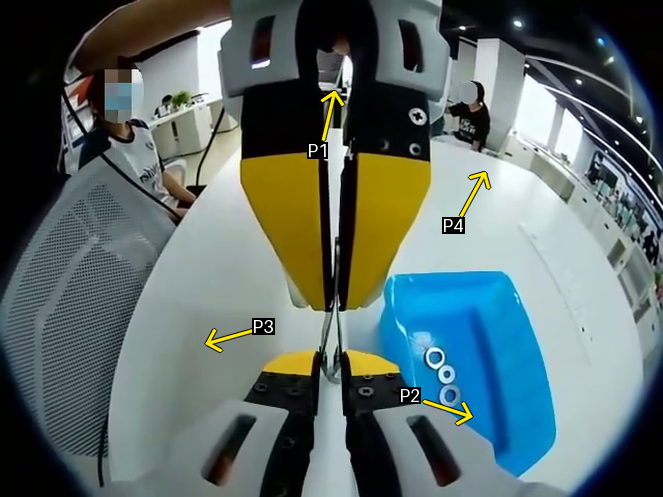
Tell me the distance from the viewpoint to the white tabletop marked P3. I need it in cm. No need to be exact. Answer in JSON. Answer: {"answer_cm": 15}
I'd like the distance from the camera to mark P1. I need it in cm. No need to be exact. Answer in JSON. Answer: {"answer_cm": 60}
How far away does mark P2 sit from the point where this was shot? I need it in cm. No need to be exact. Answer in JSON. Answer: {"answer_cm": 11}
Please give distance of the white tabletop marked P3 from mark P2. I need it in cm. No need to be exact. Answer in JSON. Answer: {"answer_cm": 22}
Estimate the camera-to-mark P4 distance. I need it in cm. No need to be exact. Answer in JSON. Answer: {"answer_cm": 46}
